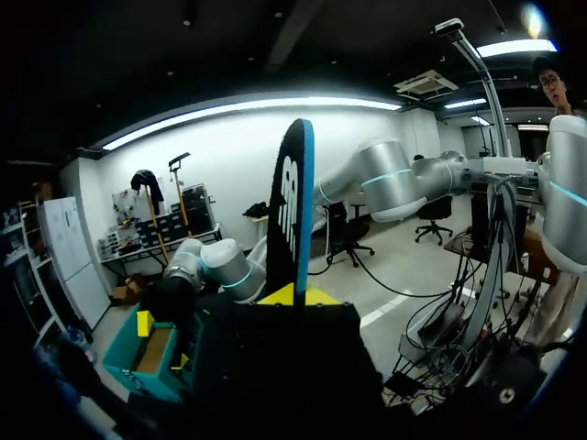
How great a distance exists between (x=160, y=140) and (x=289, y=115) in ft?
7.420

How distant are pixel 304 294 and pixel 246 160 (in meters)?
3.115

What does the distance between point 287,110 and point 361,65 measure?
6.014ft

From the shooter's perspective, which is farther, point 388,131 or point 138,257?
point 388,131

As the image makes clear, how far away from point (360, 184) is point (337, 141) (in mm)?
3317

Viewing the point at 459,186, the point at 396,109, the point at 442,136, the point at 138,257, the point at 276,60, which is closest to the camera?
the point at 459,186

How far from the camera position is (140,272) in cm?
261.5

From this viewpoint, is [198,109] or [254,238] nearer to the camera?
[198,109]

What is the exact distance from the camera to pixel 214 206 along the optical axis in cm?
289.7

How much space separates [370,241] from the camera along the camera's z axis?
2.907 metres

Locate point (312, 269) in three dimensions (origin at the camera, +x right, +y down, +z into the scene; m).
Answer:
(0.194, 0.717, 2.490)

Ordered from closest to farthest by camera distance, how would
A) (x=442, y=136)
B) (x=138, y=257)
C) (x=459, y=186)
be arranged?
(x=459, y=186), (x=138, y=257), (x=442, y=136)

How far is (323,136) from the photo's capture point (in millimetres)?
3297

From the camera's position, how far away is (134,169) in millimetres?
2322

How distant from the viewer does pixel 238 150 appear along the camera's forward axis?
288.9 centimetres

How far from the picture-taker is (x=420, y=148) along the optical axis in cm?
382.9

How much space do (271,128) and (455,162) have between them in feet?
9.928

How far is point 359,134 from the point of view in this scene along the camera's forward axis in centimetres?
353.7

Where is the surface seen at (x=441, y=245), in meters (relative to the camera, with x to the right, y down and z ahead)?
(2.060, 0.422, 2.186)

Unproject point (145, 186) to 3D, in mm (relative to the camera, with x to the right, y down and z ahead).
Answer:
(-1988, -382, 1927)

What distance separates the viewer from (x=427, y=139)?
3.692m

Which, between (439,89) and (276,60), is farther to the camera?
(439,89)

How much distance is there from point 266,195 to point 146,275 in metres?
2.766
